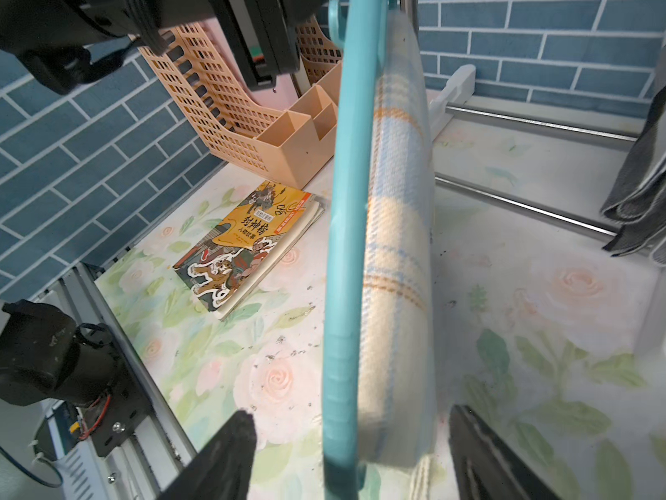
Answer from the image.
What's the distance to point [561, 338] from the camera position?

28.3 centimeters

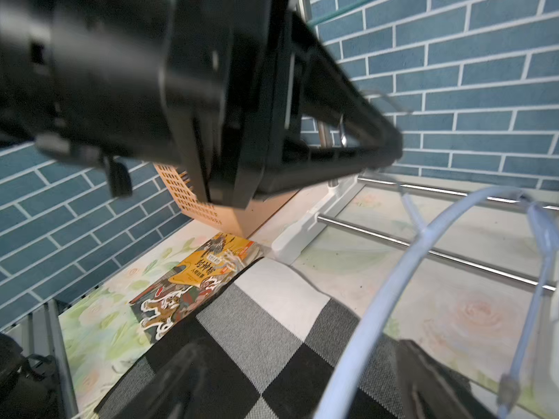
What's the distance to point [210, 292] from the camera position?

42.0 centimeters

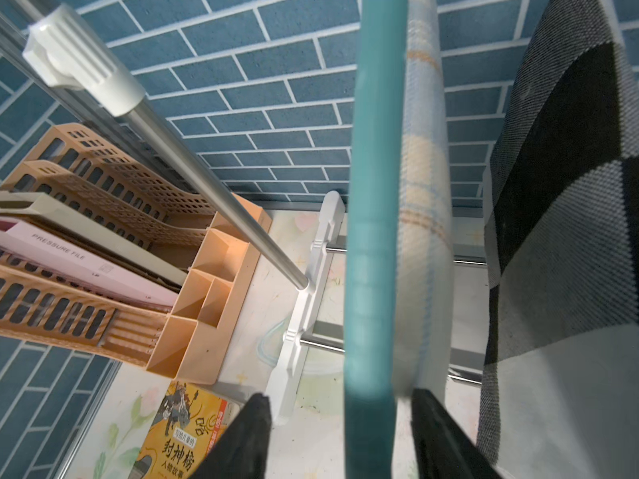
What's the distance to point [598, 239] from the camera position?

12.6 centimeters

